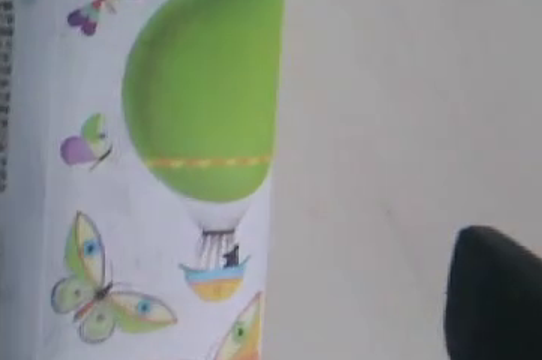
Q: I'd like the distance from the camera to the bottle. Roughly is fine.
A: 145 millimeters
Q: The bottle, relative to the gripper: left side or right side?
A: left
